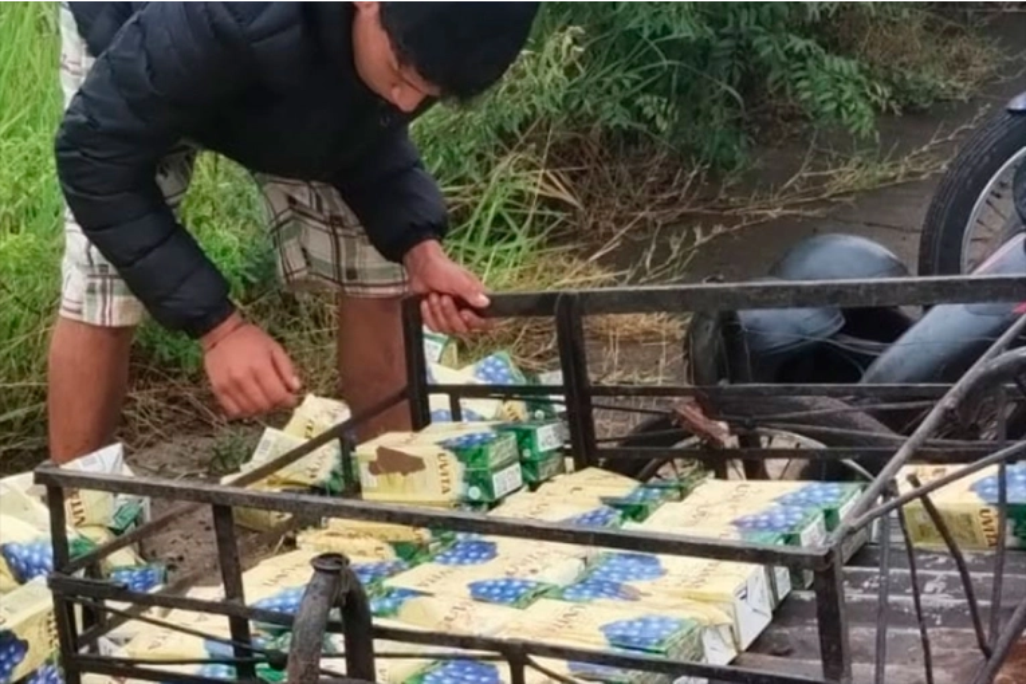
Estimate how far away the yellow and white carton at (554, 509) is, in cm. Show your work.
Edge pixels: (499, 505), (620, 518)
Physical size ≈ 11.5 cm
Size in pixels = sqrt((620 - 499)^2 + (518 - 505)^2) = 122 px
Focal length ≈ 3090 px
Distance from the camera = focal length * physical size / size in pixels = 3090 * 11.5 / 122 = 291.3 cm
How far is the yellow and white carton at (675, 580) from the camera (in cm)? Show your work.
Edge pixels: (608, 551), (766, 628)
Physical size ≈ 15.2 cm
Size in pixels = sqrt((766 - 608)^2 + (628 - 551)^2) = 176 px
Distance from the camera = focal length * physical size / size in pixels = 3090 * 15.2 / 176 = 266.9 cm
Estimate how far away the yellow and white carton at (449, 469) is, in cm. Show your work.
Edge pixels: (356, 469), (519, 459)
Physical size ≈ 15.7 cm
Size in pixels = sqrt((519 - 356)^2 + (469 - 459)^2) = 163 px
Distance from the camera = focal length * physical size / size in pixels = 3090 * 15.7 / 163 = 297.6 cm
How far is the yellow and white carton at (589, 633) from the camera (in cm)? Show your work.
Edge pixels: (505, 626), (703, 653)
Physical size ≈ 16.6 cm
Size in pixels = sqrt((703 - 505)^2 + (653 - 626)^2) = 200 px
Distance from the camera = focal length * physical size / size in pixels = 3090 * 16.6 / 200 = 256.5 cm
